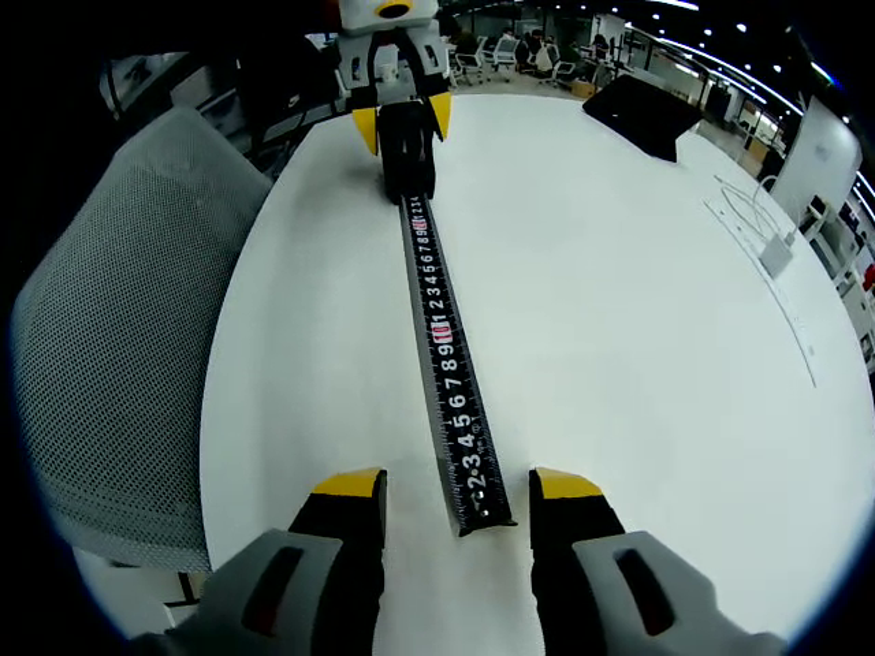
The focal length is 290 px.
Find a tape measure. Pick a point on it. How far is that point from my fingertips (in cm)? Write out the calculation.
Where the fingertips would meet: at (457, 468), depth ≈ 12.5 cm
Tape measure: at (460, 427), depth ≈ 13.1 cm
Ahead = object depth - fingertip depth = 13.1 - 12.5 = 0.6 cm
Right of the fingertips ≈ 0.1 cm
Down from the fingertips ≈ -1.9 cm
Straight-line distance = √(ahead² + right² + down²) = √(0.6² + 0.1² + (-1.9)²) = 2.0 cm
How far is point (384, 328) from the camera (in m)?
0.174
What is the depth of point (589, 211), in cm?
23.0
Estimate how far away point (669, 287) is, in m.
0.183
